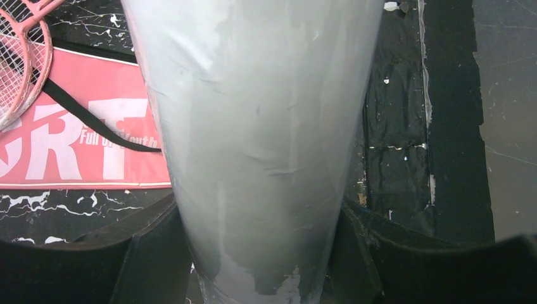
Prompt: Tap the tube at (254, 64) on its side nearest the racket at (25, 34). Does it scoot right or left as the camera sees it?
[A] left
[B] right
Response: [B]

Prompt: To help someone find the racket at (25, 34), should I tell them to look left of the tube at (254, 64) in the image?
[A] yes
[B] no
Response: [A]

